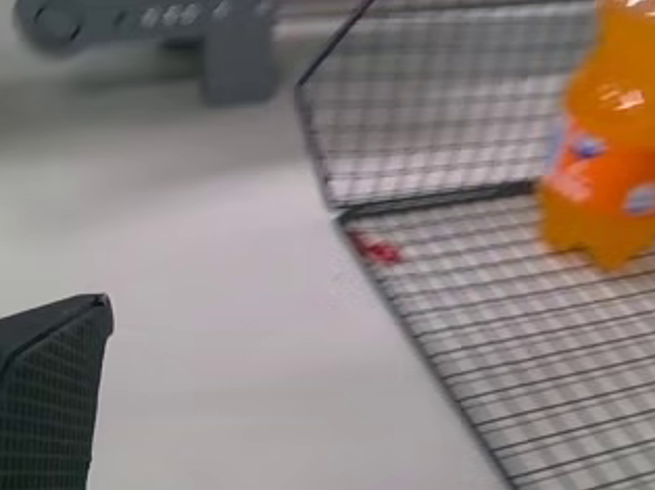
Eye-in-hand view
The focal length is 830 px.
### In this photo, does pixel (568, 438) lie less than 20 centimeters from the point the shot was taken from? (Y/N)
N

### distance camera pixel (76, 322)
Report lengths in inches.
around 3.5 inches

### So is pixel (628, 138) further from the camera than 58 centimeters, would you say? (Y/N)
N

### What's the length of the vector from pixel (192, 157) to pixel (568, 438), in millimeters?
around 242 millimeters

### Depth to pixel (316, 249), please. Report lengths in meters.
around 0.376 meters

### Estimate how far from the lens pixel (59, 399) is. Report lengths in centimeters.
around 8.2 centimeters

